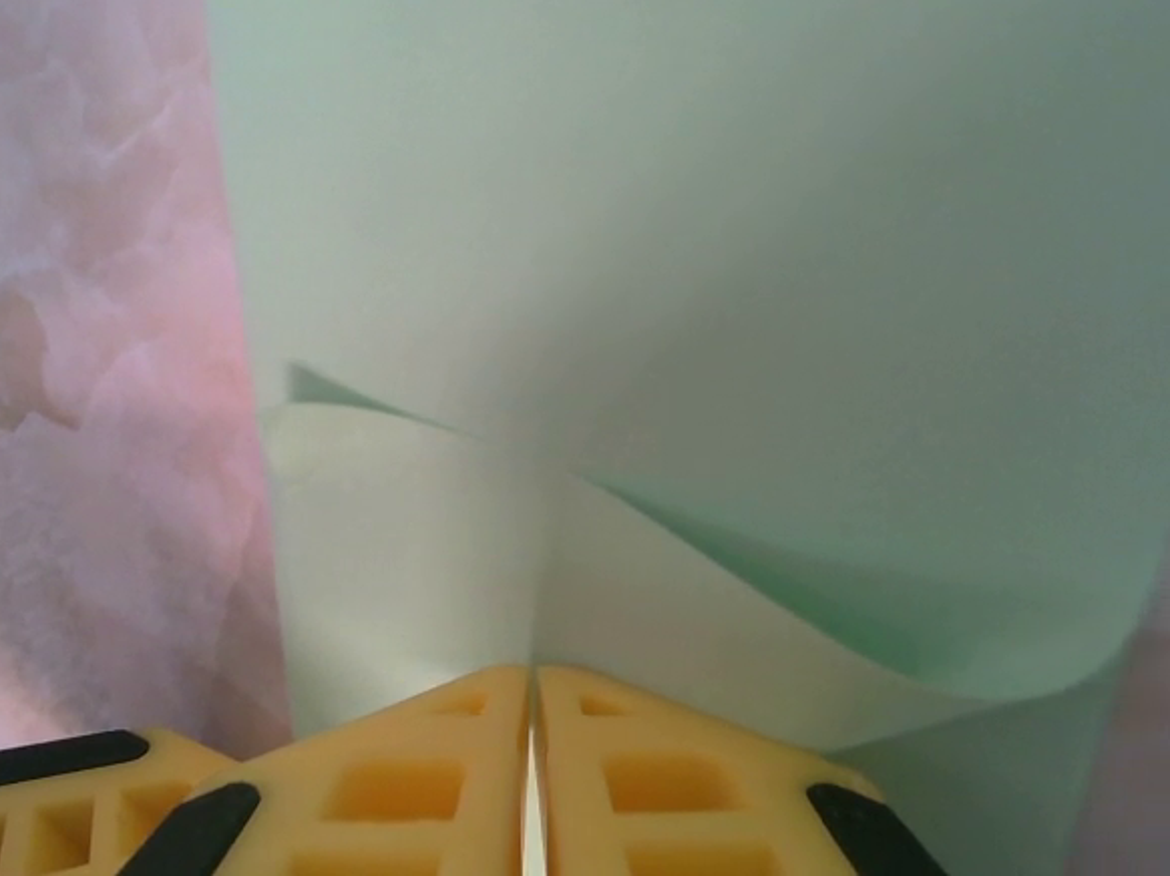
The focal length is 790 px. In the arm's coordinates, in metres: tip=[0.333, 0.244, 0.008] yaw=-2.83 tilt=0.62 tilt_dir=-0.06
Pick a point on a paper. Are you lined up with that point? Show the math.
Paper: at (694, 213)
Where the gripper would land if lowered straight down: (540, 699)
Gap right in the image ≈ 0.018 m
Gap up in the image ≈ 0.056 m
Image right, in the arm's axes = (cos(yaw), sin(yaw)) = (cos(-2.83), sin(-2.83)) = (-0.952, -0.307)
Image up, in the arm's axes = (-sin(yaw), cos(yaw)) = (0.307, -0.952)
Move = gap right × image right + gap up × image up = 0.018 × (-0.952, -0.307) + 0.056 × (0.307, -0.952) = (0.000, -0.059) m
New position = tip + move = (0.333, 0.244) + (0.000, -0.059) = (0.333, 0.185) m
Length of the move = √(0.000² + (-0.059)²) = 0.059 m
Lined up (within 0.02 m)? 0.059 ≥ 0.02, so no
